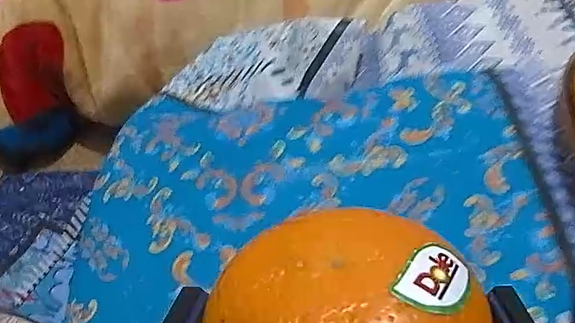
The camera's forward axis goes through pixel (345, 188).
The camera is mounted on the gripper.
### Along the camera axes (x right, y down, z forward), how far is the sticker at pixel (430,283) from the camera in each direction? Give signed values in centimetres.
(1.6, 2.2, 9.3)

